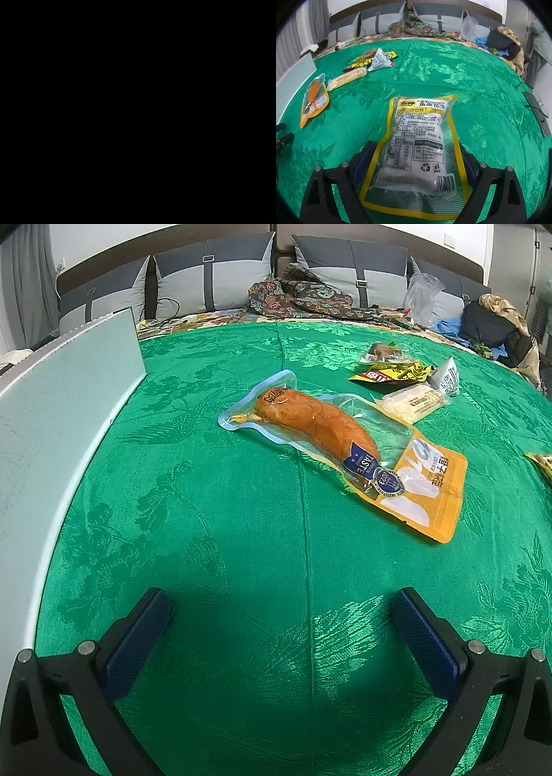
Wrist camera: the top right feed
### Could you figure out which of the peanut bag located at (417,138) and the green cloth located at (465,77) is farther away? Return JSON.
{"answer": "green cloth"}

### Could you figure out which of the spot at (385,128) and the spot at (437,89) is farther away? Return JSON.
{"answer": "spot at (437,89)"}

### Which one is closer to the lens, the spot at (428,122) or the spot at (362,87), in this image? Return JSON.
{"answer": "spot at (428,122)"}

